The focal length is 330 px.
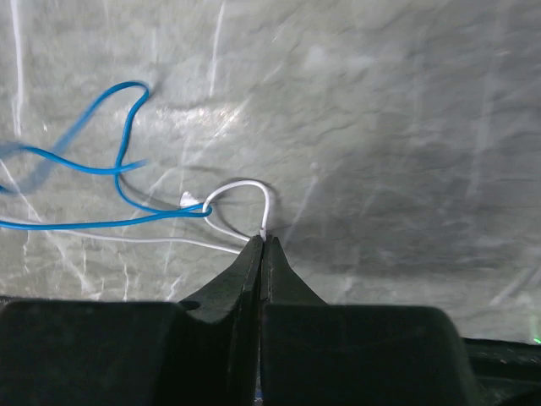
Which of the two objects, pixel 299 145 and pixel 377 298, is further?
pixel 377 298

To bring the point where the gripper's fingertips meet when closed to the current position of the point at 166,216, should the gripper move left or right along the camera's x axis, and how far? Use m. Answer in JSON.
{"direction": "left", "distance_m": 0.046}

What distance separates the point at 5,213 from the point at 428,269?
21.2cm

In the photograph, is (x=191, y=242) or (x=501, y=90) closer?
(x=501, y=90)

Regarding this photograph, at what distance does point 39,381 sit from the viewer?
2.9 centimetres

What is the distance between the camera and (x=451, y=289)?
150mm

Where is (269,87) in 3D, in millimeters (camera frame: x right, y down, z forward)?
(-3, -41, 120)

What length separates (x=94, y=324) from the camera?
0.03m

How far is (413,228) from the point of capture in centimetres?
13.8

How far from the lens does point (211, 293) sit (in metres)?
0.08

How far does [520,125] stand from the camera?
0.11m

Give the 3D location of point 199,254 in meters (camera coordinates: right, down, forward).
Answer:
(-0.038, 0.026, 0.164)

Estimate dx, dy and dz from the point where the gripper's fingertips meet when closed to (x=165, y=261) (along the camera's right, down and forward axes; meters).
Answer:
(-0.052, 0.012, 0.021)

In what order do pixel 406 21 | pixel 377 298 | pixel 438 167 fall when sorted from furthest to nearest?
pixel 377 298, pixel 438 167, pixel 406 21

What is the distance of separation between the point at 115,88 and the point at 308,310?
12.9cm

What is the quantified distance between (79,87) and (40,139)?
0.114 ft

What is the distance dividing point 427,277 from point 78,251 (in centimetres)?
17.7

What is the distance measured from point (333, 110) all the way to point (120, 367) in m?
0.11

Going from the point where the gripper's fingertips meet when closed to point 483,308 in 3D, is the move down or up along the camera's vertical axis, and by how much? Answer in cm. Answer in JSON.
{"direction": "down", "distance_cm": 3.1}

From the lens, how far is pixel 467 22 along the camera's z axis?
0.10 m

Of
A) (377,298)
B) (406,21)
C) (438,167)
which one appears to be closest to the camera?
(406,21)

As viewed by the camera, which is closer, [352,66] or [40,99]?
[352,66]

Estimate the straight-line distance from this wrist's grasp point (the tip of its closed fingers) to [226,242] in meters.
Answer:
0.02

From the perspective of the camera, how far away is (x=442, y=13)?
0.330 feet

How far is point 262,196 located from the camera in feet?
0.47

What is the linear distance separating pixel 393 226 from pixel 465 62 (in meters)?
0.07

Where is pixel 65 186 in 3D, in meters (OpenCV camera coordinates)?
(-0.101, -0.007, 0.157)
